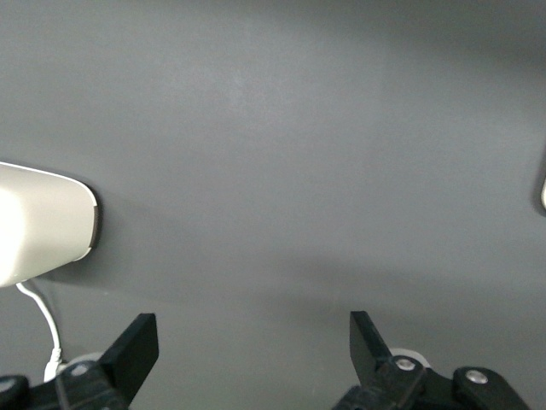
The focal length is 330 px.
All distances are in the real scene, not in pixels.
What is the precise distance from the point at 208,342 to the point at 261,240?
0.202m

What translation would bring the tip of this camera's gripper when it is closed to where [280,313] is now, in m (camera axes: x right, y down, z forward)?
(0.018, 0.111, 0.380)

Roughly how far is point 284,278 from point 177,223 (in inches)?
7.66

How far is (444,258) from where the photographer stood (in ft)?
1.688

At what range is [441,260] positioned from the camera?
0.515 metres

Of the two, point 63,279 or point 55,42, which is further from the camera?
point 63,279

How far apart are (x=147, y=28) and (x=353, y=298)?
52.7 centimetres

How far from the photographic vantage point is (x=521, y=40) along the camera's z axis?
46.6cm

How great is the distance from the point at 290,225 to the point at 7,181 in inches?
15.00

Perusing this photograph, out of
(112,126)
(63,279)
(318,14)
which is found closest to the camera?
(318,14)

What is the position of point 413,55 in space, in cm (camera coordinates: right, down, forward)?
(20.0, -22.2, 47.8)

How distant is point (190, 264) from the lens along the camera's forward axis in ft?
1.782

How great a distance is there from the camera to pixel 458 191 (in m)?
0.499

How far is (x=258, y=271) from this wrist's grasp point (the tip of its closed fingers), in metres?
0.375

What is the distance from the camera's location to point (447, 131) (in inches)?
19.24

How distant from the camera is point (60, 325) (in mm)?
574

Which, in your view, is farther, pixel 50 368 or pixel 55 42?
pixel 50 368

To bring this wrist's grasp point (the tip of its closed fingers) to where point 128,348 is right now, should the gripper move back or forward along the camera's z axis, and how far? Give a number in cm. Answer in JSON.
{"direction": "back", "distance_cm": 4.3}

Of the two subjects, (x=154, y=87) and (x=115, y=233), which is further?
(x=115, y=233)

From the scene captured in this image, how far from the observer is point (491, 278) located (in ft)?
1.687

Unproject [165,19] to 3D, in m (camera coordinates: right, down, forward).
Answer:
(-0.165, -0.285, 0.493)

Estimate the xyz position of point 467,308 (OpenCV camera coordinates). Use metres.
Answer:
(0.306, 0.159, 0.523)

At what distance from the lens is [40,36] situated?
508 millimetres

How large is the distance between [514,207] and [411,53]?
0.278m

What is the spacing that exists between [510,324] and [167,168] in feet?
1.965

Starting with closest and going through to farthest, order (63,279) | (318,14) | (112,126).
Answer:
(318,14), (112,126), (63,279)

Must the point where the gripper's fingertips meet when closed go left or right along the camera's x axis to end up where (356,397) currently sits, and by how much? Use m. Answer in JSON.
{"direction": "right", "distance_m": 0.031}
